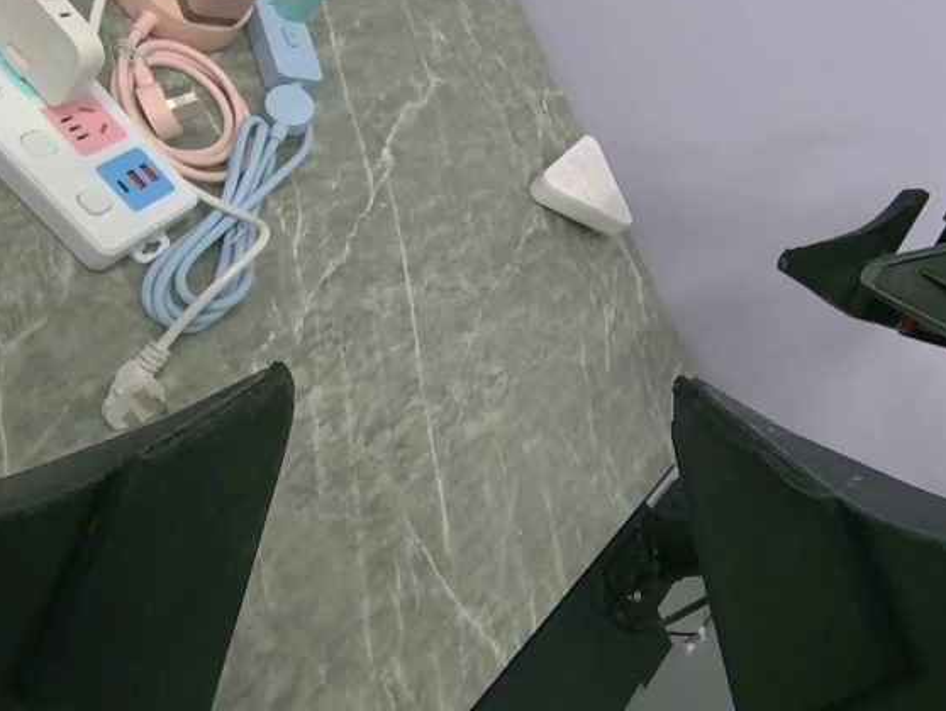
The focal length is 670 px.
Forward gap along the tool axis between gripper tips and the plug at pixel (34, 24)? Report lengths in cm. 25.7
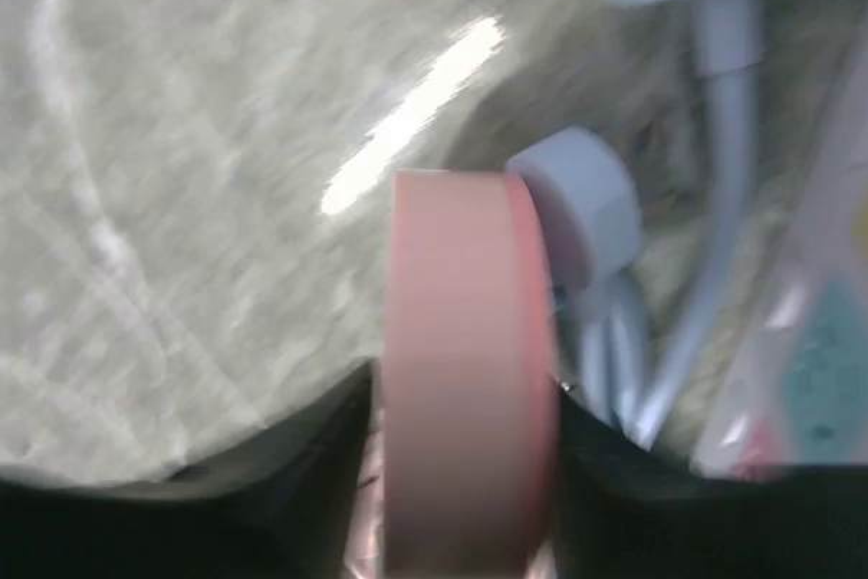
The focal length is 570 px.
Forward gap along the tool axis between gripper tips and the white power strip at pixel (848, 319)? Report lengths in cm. 1.6
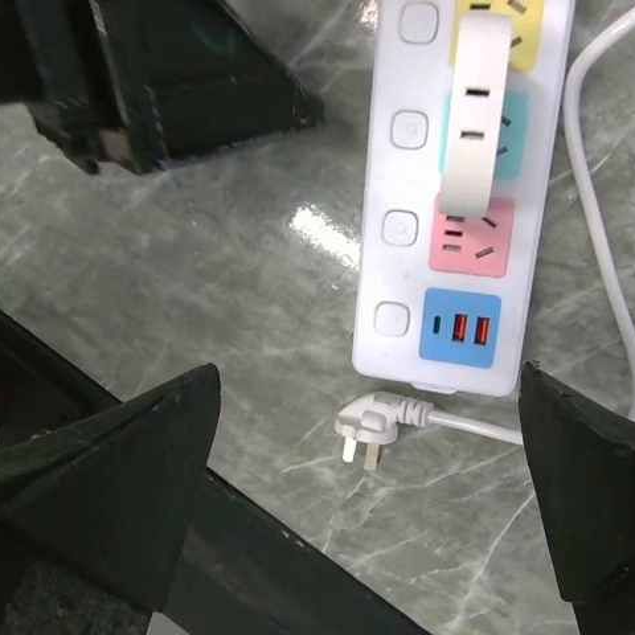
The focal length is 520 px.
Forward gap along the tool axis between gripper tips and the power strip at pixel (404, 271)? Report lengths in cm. 8.5
